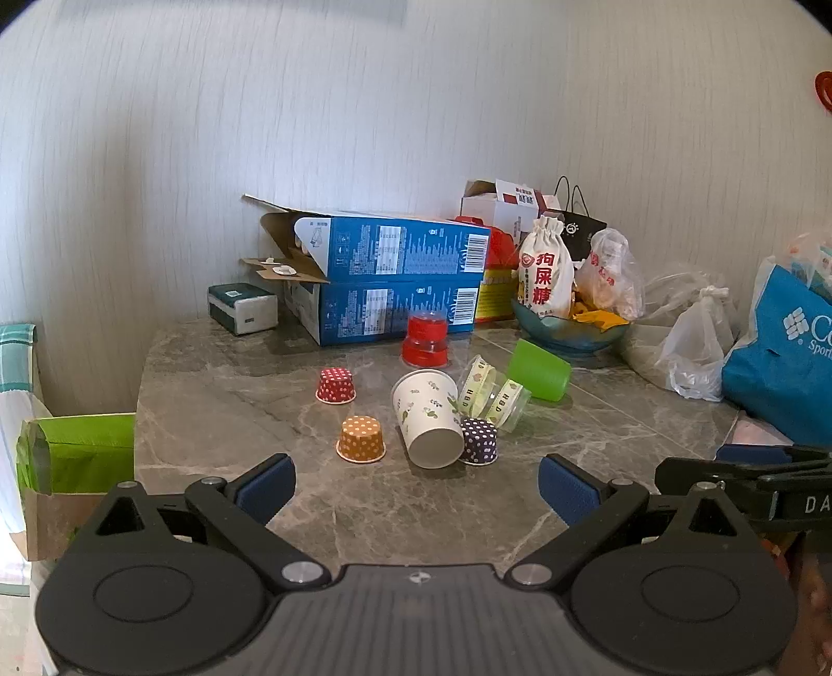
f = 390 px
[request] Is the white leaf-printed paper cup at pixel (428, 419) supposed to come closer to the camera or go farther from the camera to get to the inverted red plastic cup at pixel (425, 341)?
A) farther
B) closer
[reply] A
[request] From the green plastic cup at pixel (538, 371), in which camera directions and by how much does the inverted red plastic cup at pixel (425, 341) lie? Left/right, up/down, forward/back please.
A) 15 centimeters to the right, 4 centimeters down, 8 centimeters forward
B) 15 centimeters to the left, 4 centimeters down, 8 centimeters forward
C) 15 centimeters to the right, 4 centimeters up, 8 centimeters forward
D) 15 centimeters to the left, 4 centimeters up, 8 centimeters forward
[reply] D
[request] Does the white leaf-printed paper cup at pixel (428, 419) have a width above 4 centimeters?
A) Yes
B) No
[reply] A
